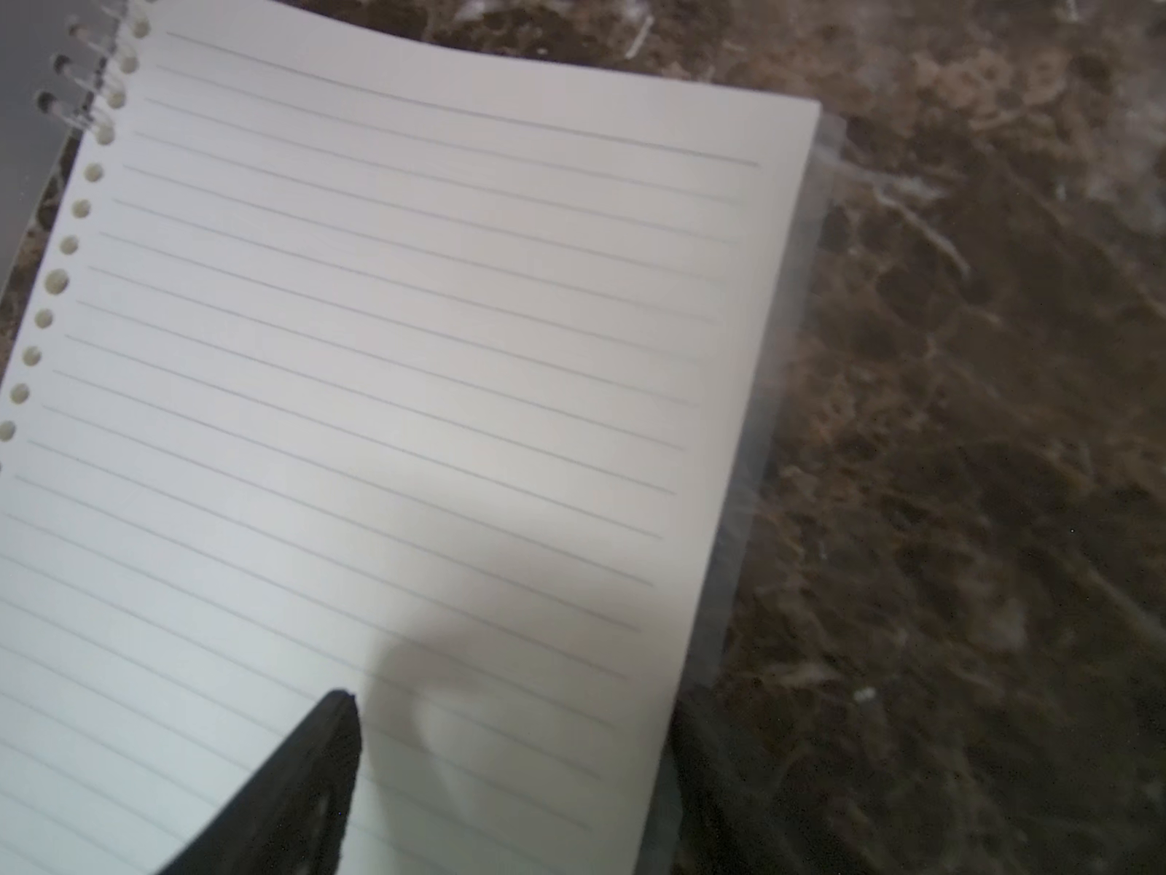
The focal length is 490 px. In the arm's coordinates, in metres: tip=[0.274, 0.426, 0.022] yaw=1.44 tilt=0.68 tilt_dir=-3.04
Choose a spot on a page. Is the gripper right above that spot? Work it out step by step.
Page: at (361, 442)
Where the gripper would land: (523, 703)
Gap right in the image ≈ -0.036 m
Gap up in the image ≈ 0.051 m
Image right, in the arm's axes = (cos(yaw), sin(yaw)) = (cos(1.44), sin(1.44)) = (0.130, 0.991)
Image up, in the arm's axes = (-sin(yaw), cos(yaw)) = (-0.991, 0.130)
Move = gap right × image right + gap up × image up = -0.036 × (0.130, 0.991) + 0.051 × (-0.991, 0.130) = (-0.055, -0.029) m
Goal = tip + move = (0.274, 0.426) + (-0.055, -0.029) = (0.219, 0.397) m
Length of the move = √((-0.055)² + (-0.029)²) = 0.062 m
Lined up (within 0.02 m)? 0.062 ≥ 0.02, so no
